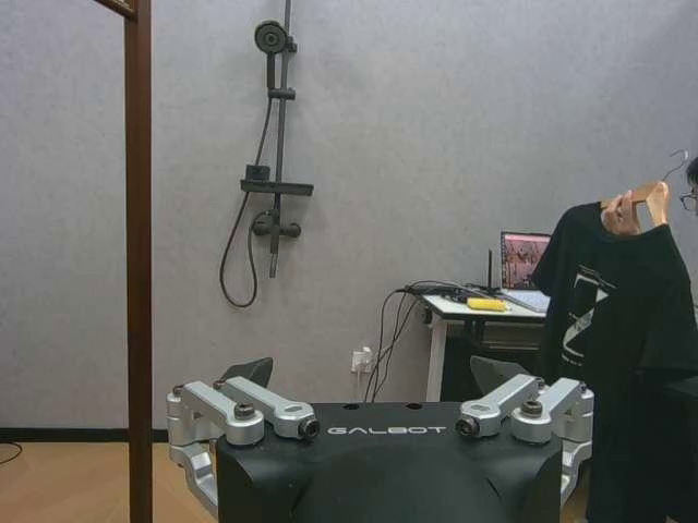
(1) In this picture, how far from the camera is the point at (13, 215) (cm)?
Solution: 167.3 centimetres
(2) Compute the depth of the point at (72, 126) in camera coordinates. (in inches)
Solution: 65.1 inches
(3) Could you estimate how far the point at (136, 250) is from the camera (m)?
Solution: 0.919 metres
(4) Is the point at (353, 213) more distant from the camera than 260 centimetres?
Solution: nope
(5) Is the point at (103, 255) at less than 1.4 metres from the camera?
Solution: nope
